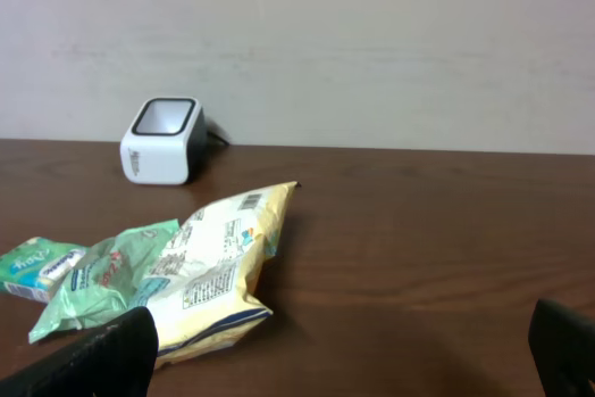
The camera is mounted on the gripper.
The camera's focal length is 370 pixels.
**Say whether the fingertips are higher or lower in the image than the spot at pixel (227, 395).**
Higher.

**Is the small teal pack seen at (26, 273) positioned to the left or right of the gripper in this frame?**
Left.

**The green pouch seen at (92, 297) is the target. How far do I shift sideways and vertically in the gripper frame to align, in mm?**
Left: 183 mm, then down: 107 mm.

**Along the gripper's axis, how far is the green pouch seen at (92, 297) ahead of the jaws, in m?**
About 0.147 m.

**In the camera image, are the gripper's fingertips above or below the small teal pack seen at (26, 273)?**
Below.

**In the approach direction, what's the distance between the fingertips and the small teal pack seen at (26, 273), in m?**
About 0.180 m.

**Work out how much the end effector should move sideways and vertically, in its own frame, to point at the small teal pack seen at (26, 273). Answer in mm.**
Left: 260 mm, then down: 110 mm.

